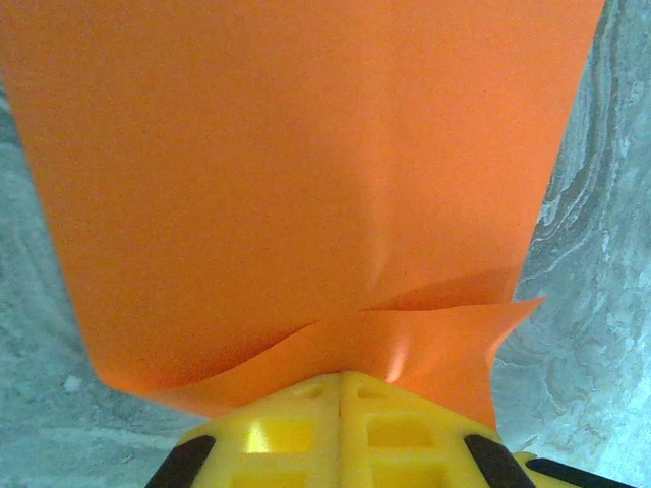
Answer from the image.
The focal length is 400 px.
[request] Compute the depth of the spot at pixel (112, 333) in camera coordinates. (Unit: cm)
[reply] About 6 centimetres.
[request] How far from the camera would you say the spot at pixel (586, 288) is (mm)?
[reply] About 139 millimetres.
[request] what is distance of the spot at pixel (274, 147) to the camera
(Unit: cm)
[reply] It's 6 centimetres away.
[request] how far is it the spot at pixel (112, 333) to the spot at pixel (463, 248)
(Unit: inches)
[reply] Straight line: 3 inches.
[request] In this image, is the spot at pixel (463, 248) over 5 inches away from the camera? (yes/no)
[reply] no
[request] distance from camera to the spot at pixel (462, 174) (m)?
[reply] Maybe 0.08 metres.
